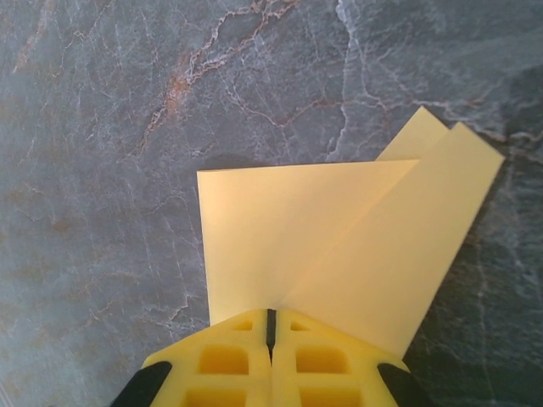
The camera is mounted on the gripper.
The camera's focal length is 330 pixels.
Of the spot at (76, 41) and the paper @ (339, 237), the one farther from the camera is the spot at (76, 41).
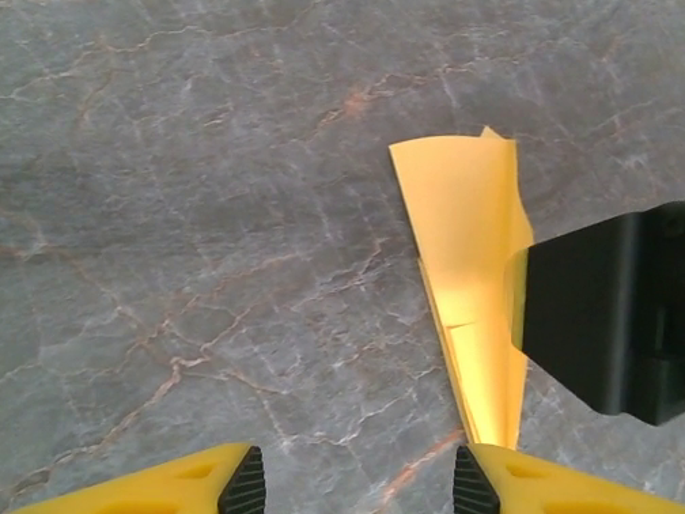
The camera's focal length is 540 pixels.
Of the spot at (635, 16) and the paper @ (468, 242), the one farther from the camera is the spot at (635, 16).
